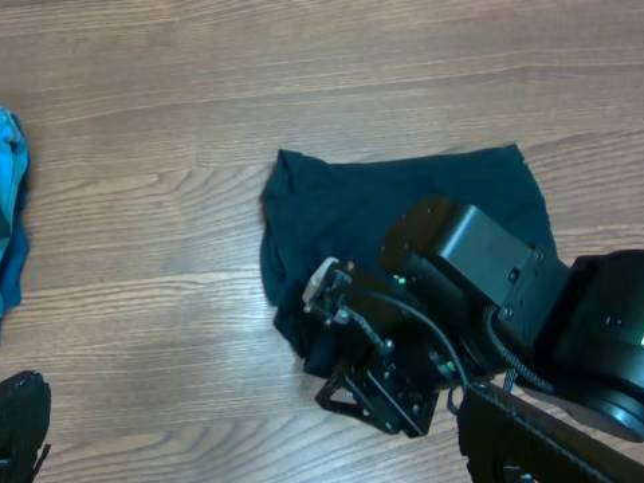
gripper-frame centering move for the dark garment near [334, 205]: Right 8.8 cm / down 11.1 cm
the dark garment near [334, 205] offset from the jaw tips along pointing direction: 39.9 cm
